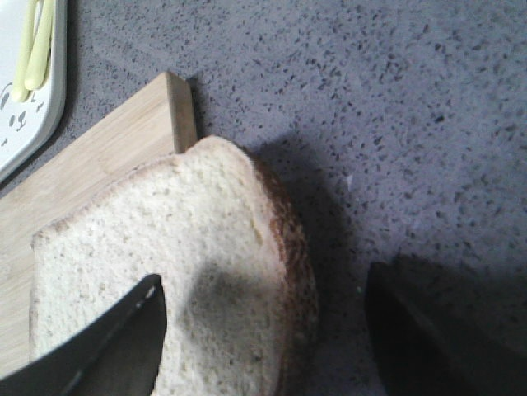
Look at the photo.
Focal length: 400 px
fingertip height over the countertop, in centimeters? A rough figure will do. 3
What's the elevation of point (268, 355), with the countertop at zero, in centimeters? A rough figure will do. 3
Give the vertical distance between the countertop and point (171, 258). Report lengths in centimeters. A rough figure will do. 3
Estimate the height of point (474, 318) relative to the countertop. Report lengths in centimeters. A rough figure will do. 0
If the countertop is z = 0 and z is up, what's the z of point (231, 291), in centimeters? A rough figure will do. 3
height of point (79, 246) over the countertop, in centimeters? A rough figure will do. 3
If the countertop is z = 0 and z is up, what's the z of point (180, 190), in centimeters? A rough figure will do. 3
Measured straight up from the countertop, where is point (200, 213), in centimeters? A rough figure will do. 3
